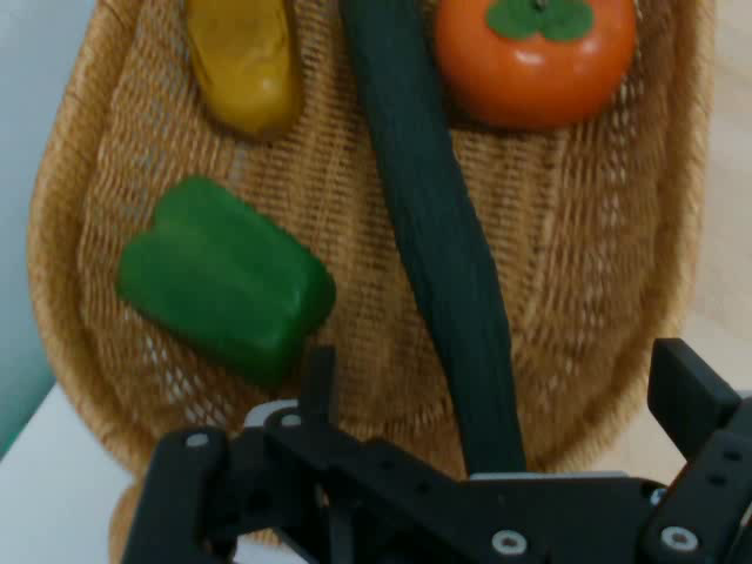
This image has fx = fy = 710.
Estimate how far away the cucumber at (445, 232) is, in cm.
28.7
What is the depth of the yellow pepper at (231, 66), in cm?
32.3
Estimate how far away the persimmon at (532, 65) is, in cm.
30.3
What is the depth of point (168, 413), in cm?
29.7
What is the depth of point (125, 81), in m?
0.331
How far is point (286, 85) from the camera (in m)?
0.323
